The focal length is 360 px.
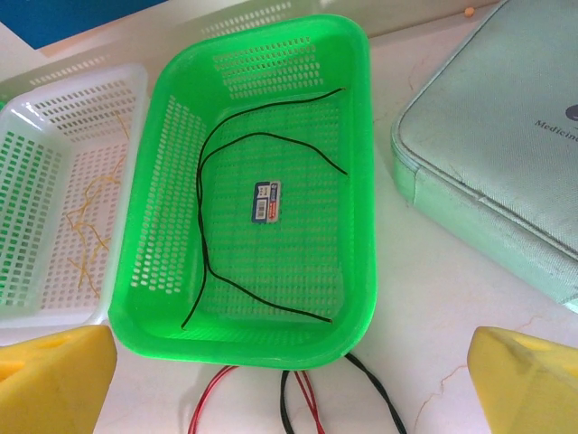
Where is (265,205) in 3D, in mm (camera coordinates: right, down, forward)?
(-26, -14, 442)

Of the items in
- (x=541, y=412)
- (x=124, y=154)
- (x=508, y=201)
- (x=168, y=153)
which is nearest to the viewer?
(x=541, y=412)

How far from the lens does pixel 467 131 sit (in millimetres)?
309

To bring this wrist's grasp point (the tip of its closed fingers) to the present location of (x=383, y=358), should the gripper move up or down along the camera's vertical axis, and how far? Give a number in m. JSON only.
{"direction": "down", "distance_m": 0.105}

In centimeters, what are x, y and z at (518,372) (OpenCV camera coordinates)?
(5.0, 3.3, 7.6)

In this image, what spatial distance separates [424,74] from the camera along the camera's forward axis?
0.446 meters

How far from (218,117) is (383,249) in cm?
30.1

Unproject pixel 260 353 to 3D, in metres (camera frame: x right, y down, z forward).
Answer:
(-0.022, 0.112, 0.291)

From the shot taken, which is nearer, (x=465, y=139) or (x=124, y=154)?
(x=465, y=139)

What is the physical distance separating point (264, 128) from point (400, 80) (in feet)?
0.617

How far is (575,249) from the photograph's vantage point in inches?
10.00

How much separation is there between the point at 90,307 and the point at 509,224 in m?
0.491

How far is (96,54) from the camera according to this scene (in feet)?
1.724

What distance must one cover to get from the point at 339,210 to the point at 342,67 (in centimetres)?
17.1

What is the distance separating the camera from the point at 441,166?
306 mm

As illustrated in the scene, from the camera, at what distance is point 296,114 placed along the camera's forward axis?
1.566ft

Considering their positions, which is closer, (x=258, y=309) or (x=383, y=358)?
(x=383, y=358)

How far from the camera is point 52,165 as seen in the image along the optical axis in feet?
1.849

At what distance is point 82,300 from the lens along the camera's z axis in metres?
0.478

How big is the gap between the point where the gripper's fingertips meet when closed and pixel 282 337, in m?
0.252

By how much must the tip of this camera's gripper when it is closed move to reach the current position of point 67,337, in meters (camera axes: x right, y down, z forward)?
(-0.053, -0.005, -0.011)

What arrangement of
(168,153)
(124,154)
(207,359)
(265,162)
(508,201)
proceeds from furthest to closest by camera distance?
1. (124,154)
2. (265,162)
3. (168,153)
4. (207,359)
5. (508,201)

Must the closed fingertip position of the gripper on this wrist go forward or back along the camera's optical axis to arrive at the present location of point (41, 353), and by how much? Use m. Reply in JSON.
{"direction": "back", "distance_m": 0.019}

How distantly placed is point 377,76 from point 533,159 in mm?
245

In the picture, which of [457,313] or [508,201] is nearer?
[508,201]

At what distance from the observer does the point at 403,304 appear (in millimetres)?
359

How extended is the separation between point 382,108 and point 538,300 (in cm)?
27.0
